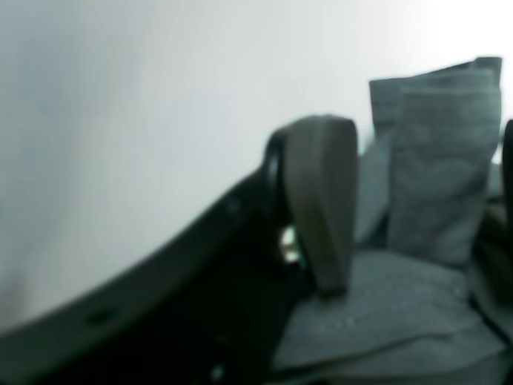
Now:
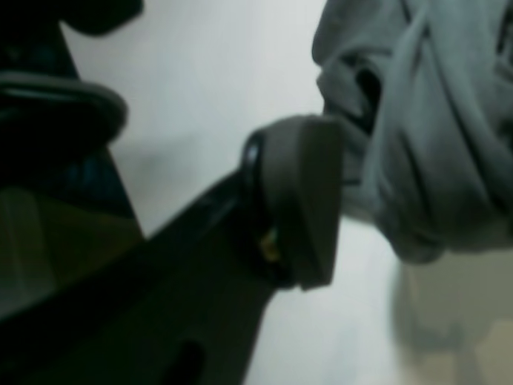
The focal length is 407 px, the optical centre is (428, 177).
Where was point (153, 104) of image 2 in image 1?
out of view
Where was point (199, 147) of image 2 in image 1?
out of view
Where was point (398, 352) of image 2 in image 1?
out of view
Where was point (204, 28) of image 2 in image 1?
out of view
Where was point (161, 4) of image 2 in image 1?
out of view
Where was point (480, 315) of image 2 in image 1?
out of view
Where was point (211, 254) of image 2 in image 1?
on the gripper
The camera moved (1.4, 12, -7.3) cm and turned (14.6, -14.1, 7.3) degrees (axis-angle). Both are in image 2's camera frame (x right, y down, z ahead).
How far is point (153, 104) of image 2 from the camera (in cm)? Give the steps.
Same point in image 1: out of view, so can't triangulate
Depth ≈ 31.1 cm
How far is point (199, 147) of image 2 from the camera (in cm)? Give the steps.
Same point in image 1: out of view, so can't triangulate
Depth ≈ 28.6 cm
